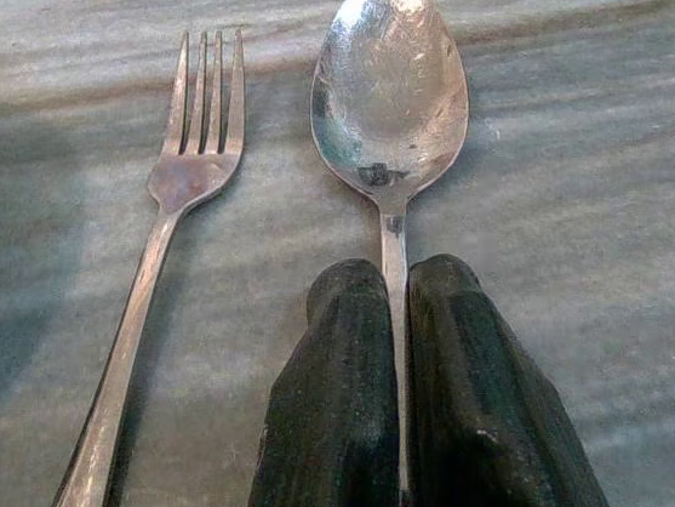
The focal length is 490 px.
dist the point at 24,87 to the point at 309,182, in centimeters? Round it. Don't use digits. Eleven centimetres
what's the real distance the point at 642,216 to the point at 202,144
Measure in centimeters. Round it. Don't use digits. Eleven centimetres
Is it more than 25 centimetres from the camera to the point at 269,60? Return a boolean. False
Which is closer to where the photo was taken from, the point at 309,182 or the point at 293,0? The point at 309,182
